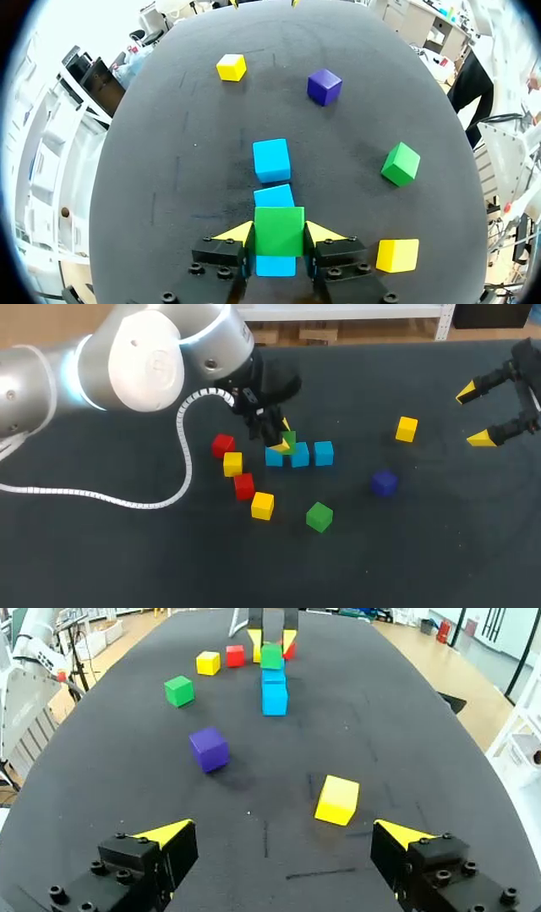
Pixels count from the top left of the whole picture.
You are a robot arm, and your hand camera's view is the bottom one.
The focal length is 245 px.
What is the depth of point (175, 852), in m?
0.078
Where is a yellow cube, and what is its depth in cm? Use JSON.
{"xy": [338, 799], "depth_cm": 19.4}
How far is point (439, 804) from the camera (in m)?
0.232
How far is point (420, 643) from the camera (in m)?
3.243
